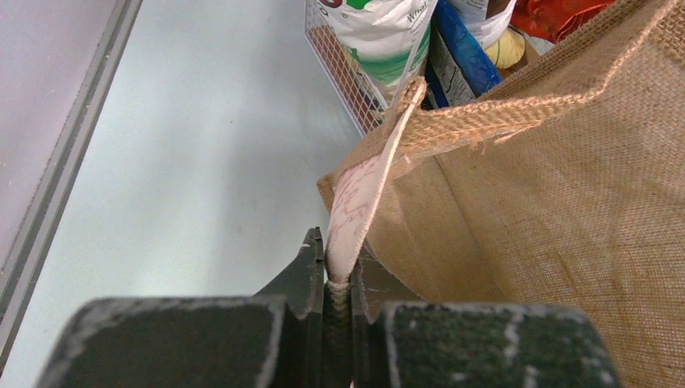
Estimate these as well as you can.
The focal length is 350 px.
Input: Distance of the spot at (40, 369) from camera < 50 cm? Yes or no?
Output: Yes
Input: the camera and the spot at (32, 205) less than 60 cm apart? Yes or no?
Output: Yes
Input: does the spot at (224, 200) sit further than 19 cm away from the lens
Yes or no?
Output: Yes
